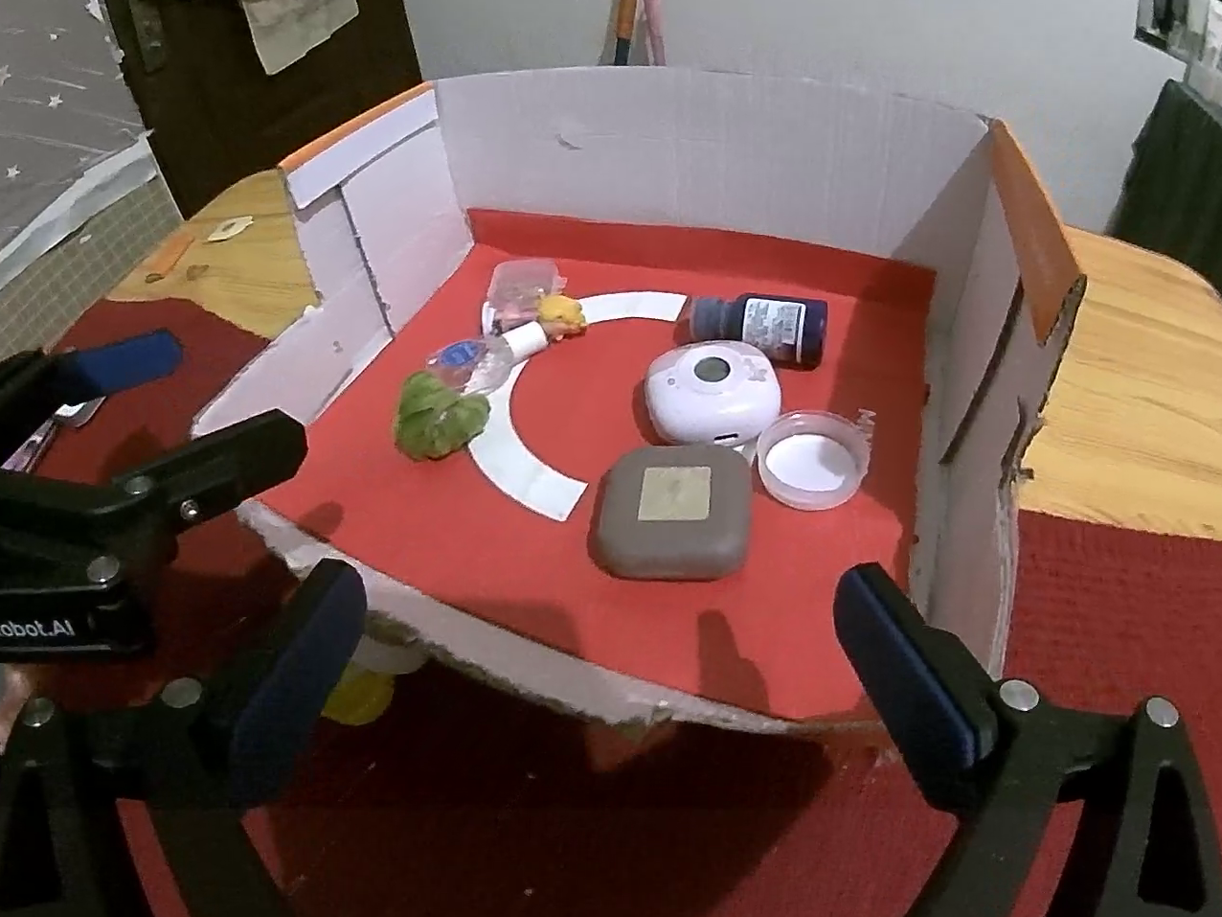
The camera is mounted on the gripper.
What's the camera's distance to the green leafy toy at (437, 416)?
0.221 metres.
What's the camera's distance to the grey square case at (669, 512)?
0.180 metres.
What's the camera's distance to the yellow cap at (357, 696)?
0.158 metres.
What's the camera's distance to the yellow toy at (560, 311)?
0.265 metres.
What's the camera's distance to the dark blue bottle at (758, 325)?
0.234 metres.
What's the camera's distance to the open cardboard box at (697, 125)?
0.244 metres.
